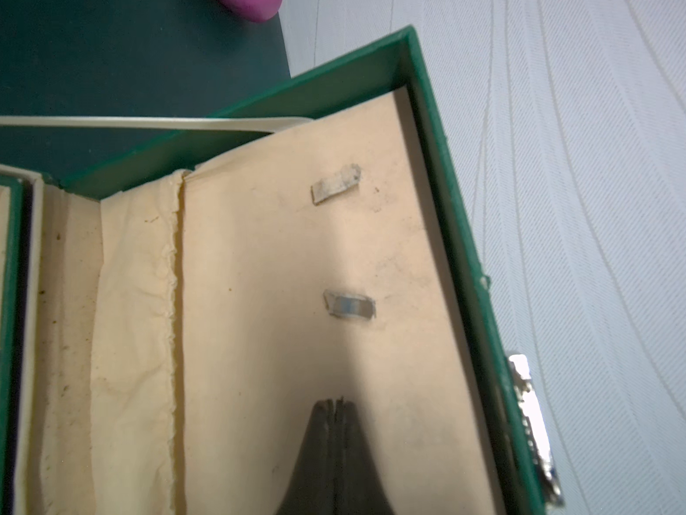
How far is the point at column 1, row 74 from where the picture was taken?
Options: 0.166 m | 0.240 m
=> 0.166 m
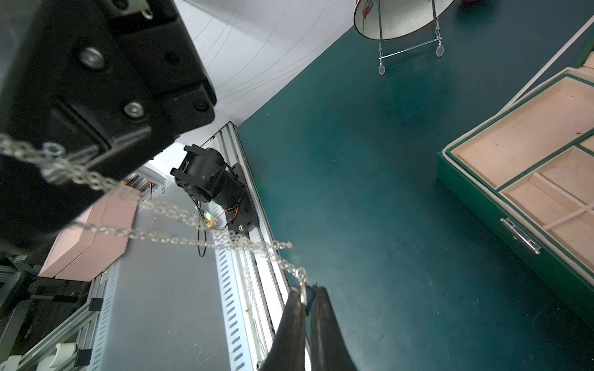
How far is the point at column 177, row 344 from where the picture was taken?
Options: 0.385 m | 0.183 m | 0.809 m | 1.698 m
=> 0.385 m
